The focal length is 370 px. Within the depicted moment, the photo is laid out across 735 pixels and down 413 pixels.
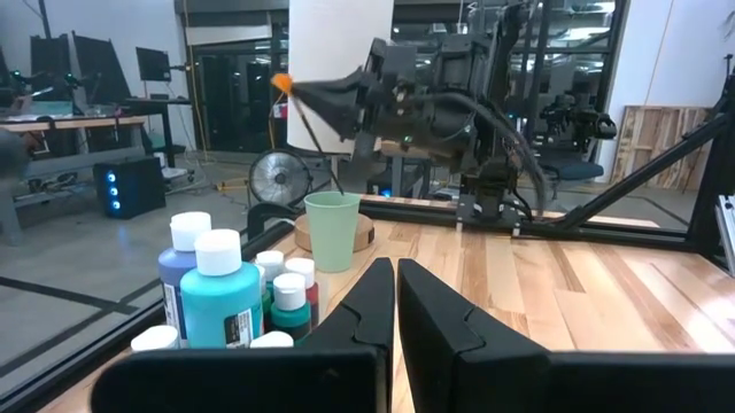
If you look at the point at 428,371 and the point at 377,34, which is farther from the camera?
the point at 377,34

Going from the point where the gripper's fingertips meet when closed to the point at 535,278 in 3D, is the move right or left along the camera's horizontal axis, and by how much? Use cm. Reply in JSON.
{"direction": "right", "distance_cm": 23.0}

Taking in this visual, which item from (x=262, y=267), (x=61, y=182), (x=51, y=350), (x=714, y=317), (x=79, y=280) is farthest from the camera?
(x=61, y=182)

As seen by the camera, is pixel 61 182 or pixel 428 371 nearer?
pixel 428 371

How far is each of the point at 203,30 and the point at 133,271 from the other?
3.56 metres

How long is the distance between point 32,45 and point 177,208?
1.85m

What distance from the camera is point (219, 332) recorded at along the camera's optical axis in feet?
0.78

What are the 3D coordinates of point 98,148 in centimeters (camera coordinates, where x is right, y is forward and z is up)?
(-237.8, 321.6, 53.4)

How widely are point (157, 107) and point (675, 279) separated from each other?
4009mm

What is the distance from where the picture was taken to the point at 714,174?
23.55 inches

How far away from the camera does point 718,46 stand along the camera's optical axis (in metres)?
3.34

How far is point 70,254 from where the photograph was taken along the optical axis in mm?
2523

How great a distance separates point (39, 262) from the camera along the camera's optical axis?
2.40m

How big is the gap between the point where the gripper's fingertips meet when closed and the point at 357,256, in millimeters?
496

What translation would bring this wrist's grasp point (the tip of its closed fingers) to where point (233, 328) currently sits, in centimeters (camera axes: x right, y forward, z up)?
(-9.9, 13.2, -5.9)

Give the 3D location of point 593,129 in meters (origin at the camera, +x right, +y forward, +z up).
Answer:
(1.023, 1.692, 0.370)

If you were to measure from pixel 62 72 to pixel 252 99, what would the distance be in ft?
6.28

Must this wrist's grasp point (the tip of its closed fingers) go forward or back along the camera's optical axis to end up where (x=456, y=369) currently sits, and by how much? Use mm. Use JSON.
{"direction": "back", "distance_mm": 51}

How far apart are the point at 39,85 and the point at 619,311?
14.595 ft

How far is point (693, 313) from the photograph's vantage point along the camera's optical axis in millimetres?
451

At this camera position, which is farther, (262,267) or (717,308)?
(717,308)

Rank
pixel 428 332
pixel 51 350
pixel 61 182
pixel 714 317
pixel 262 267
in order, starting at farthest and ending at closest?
1. pixel 61 182
2. pixel 51 350
3. pixel 714 317
4. pixel 262 267
5. pixel 428 332

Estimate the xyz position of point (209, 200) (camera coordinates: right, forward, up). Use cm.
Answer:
(-165.0, 380.9, 9.7)

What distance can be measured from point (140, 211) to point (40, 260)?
0.96m

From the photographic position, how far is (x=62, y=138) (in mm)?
2974

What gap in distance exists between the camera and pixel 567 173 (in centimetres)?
265.9

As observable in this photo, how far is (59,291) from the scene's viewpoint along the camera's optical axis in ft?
6.74
